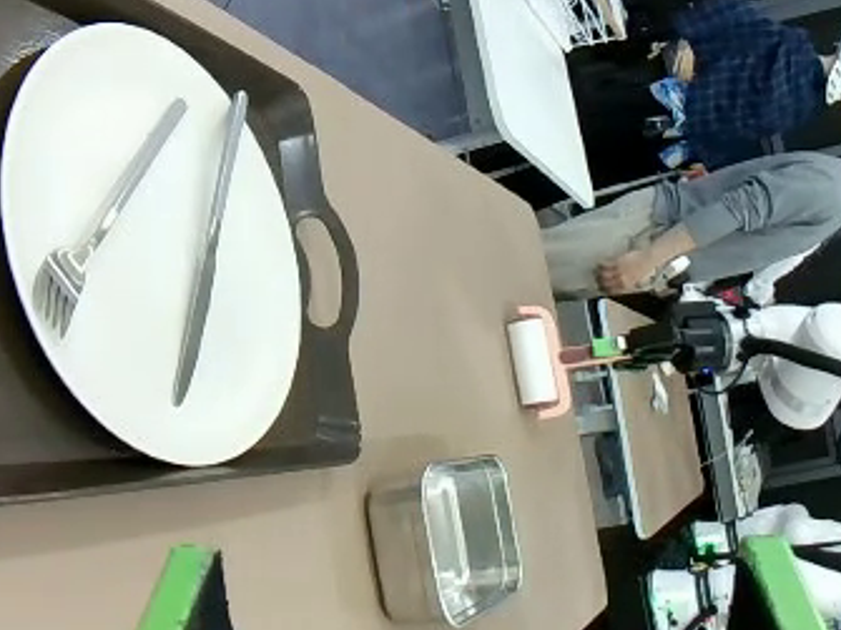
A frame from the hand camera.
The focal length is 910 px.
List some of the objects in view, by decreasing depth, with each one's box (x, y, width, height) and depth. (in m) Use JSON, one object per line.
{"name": "metal square container", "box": [367, 457, 155, 170], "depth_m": 0.755}
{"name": "silver knife", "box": [173, 90, 76, 317], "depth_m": 0.524}
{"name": "white plate", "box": [0, 23, 301, 444], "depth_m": 0.454}
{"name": "silver fork", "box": [33, 98, 155, 241], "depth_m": 0.420}

